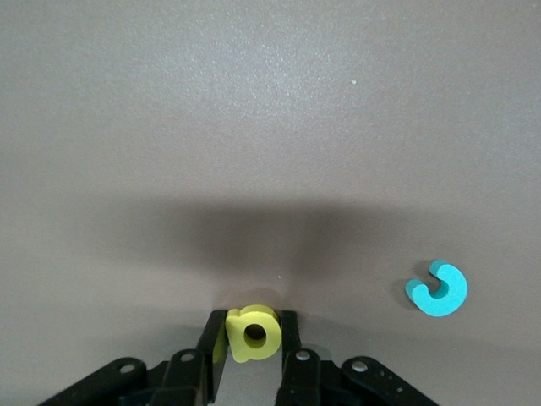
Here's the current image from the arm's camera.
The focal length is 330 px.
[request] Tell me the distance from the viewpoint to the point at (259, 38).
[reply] 135 millimetres
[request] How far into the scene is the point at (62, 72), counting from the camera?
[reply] 136 millimetres
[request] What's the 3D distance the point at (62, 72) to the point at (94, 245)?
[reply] 76 millimetres
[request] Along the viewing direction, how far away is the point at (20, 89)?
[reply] 137 millimetres
